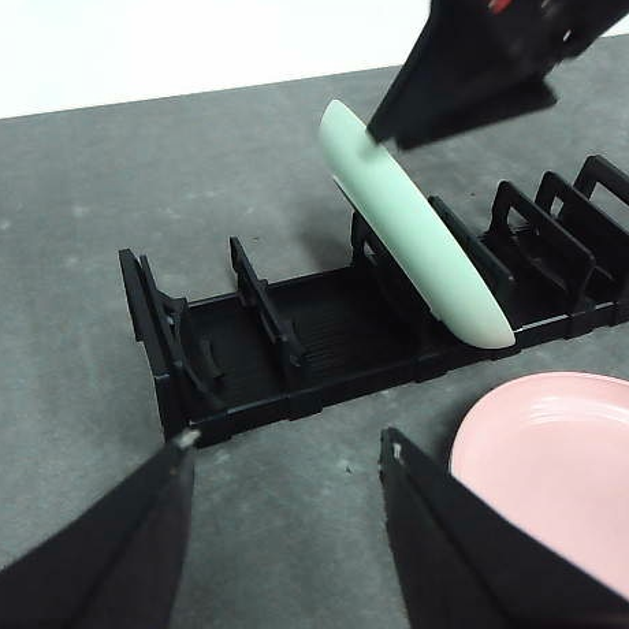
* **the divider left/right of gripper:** right
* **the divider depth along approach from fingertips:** 0.318m
